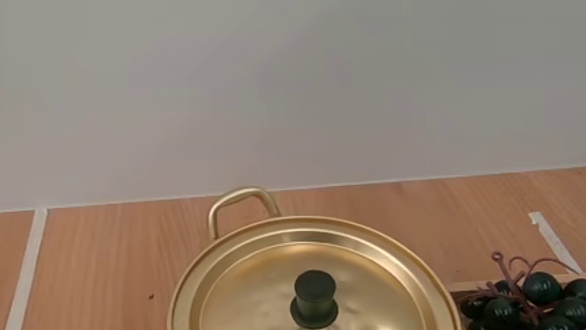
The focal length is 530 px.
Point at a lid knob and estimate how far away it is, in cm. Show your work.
Pixel: (312, 307)
Endpoints: (314, 270), (314, 329)
Apparent size = 329 - 270 = 59 px
Actual size ≈ 3.4 cm
Depth = focal length × actual size / apparent size = 530 × 3.4 / 59 = 30.5 cm
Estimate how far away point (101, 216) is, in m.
0.489
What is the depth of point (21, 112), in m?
0.423
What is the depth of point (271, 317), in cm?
31.0
